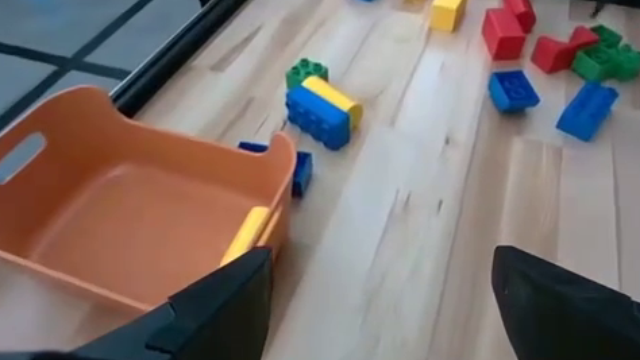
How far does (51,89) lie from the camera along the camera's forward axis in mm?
1892

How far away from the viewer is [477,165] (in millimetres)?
382

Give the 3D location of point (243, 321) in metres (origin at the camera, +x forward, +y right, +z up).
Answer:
(0.083, -0.014, -0.027)

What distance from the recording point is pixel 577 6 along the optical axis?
0.555m

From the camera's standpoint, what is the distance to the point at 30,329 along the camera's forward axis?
302mm

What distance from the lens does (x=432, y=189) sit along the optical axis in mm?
365

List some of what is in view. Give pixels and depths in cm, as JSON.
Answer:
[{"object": "small orange bin", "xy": [110, 217], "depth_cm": 35.7}]

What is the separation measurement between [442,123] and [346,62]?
13.6 centimetres

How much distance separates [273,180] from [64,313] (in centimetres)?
17.2

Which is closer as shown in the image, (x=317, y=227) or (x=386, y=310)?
(x=386, y=310)

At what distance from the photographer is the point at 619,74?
44.5cm

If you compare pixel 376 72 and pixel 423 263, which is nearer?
pixel 423 263

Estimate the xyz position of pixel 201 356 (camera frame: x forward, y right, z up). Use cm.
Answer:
(6.5, -1.7, -2.6)

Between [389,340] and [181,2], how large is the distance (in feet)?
7.922

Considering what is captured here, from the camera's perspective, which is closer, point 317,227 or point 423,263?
point 423,263

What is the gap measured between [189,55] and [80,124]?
0.182 m

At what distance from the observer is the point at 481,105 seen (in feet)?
1.424

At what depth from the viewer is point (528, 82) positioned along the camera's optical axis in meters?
0.421
